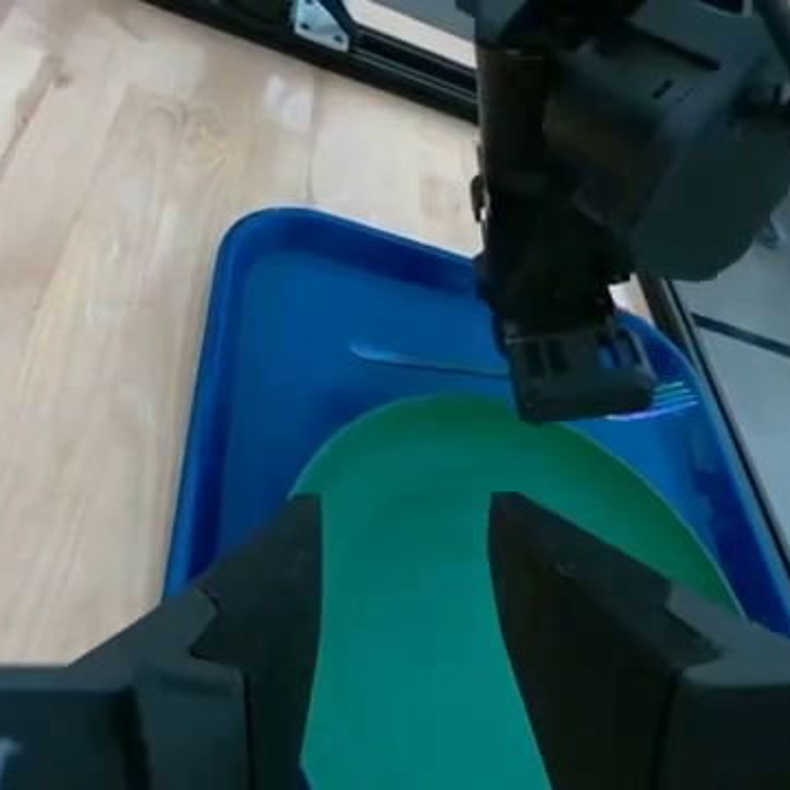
What's the sideways correction so the jaws line up with the green plate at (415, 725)? Tell me briefly.
Something like 2.4 centimetres to the right.
For alignment with the blue tray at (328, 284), is a rightward move of the end effector required? Return a boolean.
false
What advance is still needed to bring the fingertips level with the blue tray? Tell me briefly.
36.1 centimetres or so.
What forward distance along the approach axis separates the fingertips from the green plate? Tell me briefly.
14.1 centimetres more.
What's the image-vertical offset of the green plate from the gripper's line in the wrist camera? Tell me briefly.
Just 18.3 centimetres down.
